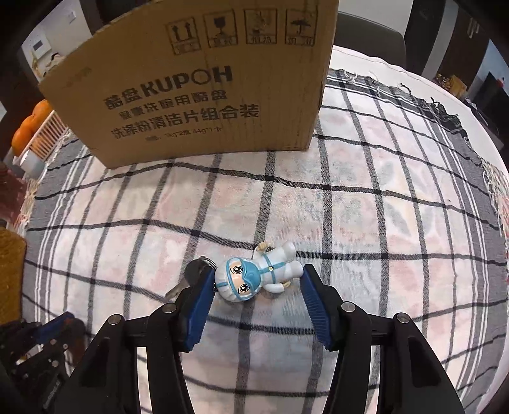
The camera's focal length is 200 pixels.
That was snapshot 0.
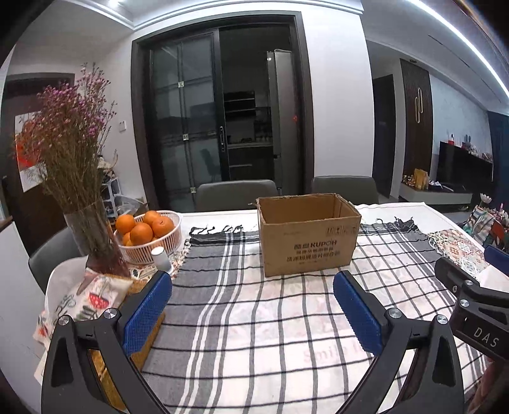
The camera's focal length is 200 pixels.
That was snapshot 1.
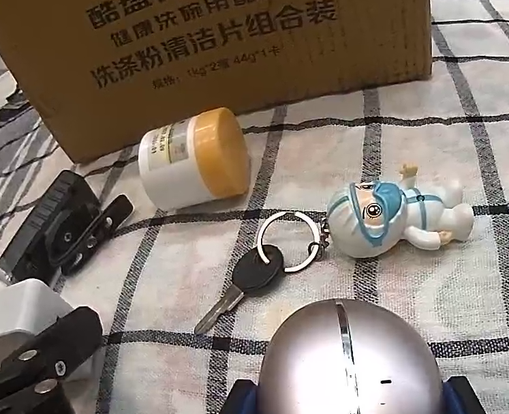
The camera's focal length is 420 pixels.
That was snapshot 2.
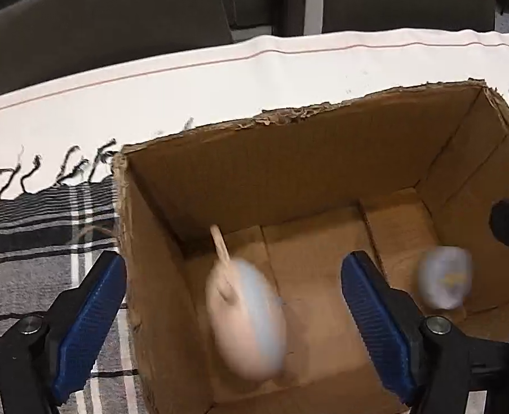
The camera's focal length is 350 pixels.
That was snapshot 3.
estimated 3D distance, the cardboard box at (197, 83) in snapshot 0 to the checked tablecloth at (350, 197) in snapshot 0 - 15.0 centimeters.
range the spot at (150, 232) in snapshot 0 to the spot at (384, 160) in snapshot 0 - 24.2 centimeters.
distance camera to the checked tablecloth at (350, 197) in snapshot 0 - 15.7 centimeters.
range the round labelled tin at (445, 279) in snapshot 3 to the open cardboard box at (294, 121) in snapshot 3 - 17.5 centimeters.
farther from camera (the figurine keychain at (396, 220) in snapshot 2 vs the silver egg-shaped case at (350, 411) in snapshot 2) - The figurine keychain.
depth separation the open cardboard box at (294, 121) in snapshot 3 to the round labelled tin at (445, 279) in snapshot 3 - 6.2 centimeters.
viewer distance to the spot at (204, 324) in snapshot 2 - 15.5 centimeters.
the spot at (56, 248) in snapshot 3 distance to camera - 30.0 centimeters.
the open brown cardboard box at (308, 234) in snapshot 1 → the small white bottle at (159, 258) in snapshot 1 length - 37.1 centimeters.
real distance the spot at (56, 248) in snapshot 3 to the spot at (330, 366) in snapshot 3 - 27.0 centimeters.
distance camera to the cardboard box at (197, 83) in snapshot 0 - 10.1 centimeters.
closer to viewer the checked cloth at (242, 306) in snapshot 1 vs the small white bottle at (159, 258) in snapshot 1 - The checked cloth.
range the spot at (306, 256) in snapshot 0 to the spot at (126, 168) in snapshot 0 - 20.8 centimeters.
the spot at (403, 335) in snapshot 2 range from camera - 10.4 centimeters.
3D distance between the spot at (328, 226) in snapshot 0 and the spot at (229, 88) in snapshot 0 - 12.6 centimeters.
